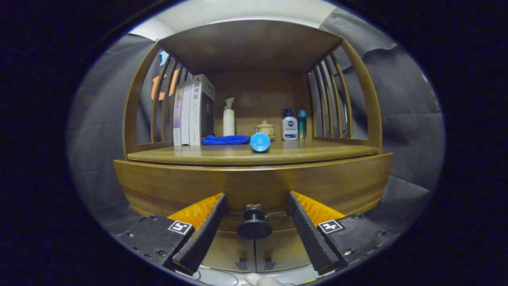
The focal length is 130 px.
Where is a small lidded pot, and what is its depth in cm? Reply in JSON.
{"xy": [264, 128], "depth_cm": 43.3}
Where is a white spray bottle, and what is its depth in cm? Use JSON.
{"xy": [229, 119], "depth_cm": 45.5}
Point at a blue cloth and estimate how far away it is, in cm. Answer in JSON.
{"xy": [226, 139], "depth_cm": 37.7}
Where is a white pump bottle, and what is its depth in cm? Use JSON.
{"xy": [289, 126], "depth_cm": 47.4}
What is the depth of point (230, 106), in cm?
46.5
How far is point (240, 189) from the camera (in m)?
0.147
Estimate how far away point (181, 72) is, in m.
0.329
